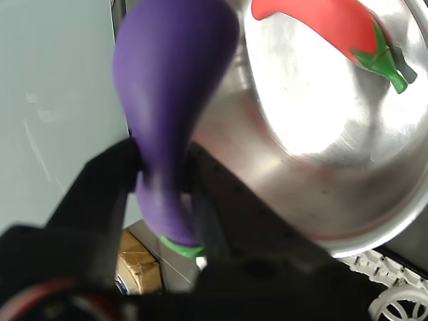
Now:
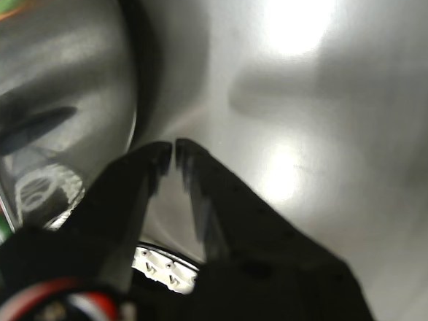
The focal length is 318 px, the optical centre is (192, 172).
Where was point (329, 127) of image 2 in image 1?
out of view
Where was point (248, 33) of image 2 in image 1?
out of view
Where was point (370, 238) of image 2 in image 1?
out of view
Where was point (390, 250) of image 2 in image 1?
out of view
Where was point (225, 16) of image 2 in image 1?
out of view
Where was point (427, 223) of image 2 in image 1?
out of view
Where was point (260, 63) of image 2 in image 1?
out of view
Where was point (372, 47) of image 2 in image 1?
out of view
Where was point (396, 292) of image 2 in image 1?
out of view
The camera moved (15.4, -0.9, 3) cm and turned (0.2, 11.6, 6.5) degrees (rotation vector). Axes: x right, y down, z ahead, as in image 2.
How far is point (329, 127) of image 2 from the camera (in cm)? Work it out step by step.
In image 1: out of view, so can't triangulate
Estimated depth ≈ 12.3 cm
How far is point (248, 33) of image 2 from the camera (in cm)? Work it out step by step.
In image 1: out of view, so can't triangulate
Estimated depth ≈ 12.1 cm
